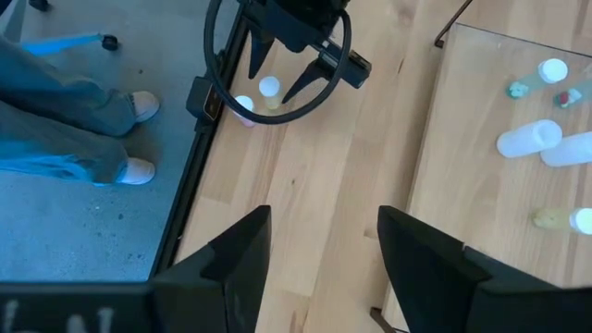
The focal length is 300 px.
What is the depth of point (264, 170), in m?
0.426
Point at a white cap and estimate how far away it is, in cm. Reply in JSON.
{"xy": [553, 70], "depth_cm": 33.3}
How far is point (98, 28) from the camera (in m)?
1.351
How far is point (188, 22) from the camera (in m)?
1.352
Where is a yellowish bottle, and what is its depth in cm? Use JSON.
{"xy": [556, 218], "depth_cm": 33.6}
